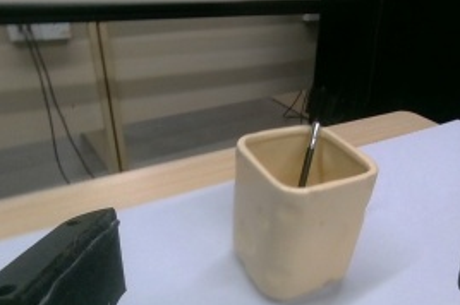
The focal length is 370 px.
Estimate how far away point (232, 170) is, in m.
0.478
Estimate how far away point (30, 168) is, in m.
1.586
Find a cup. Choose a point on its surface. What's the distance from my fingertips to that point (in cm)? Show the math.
Where the fingertips would meet: at (284, 223), depth ~ 11.4 cm
Cup: at (296, 230), depth ~ 24.2 cm
Ahead = object depth - fingertip depth = 24.2 - 11.4 = 12.8 cm
Right of the fingertips ~ 1.8 cm
Down from the fingertips ~ 1.3 cm
Straight-line distance = sqrt(ahead**2 + right**2 + down**2) = sqrt(12.8**2 + 1.8**2 + 1.3**2) = 13.0 cm
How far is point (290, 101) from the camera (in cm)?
220.2
